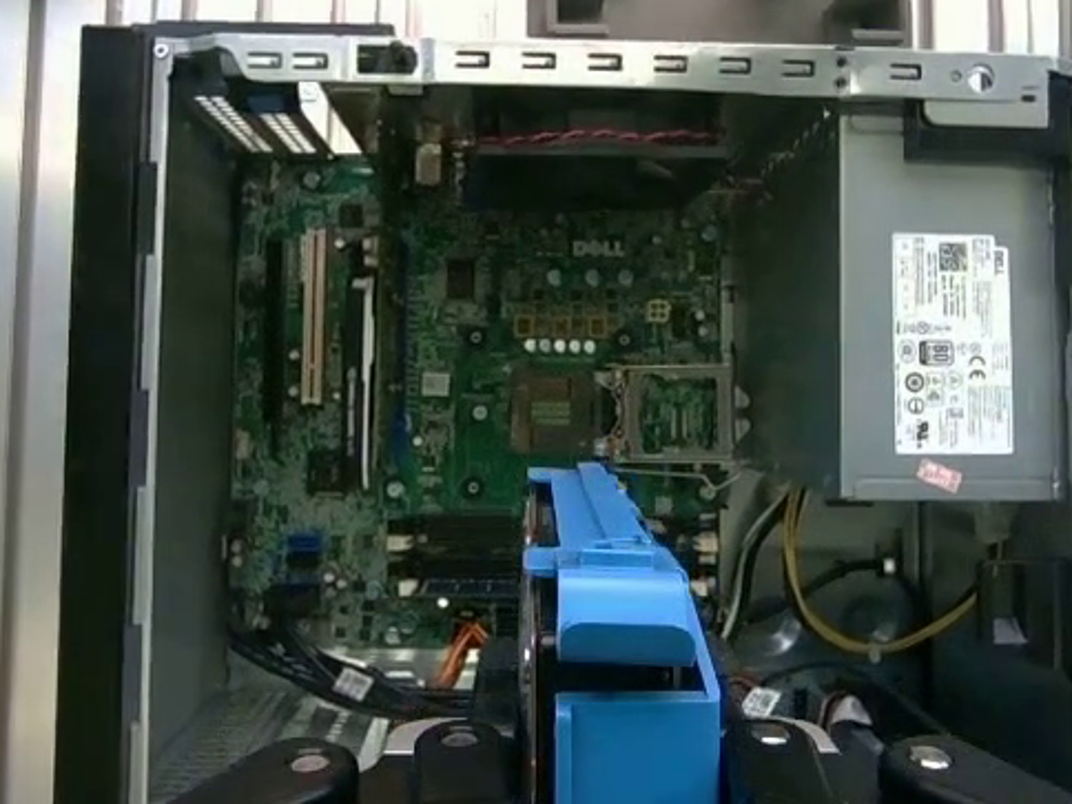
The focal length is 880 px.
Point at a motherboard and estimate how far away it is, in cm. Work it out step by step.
Location: (437, 342)
Endpoints: (236, 388), (734, 405)
Apparent size = sqrt((734 - 236)^2 + (405 - 388)^2) = 498 px
True size ≈ 24.6 cm
Distance from the camera = focal length * true size / apparent size = 880 * 24.6 / 498 = 43.5 cm
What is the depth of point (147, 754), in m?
0.283
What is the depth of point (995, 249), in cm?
31.0
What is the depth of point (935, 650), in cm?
43.2
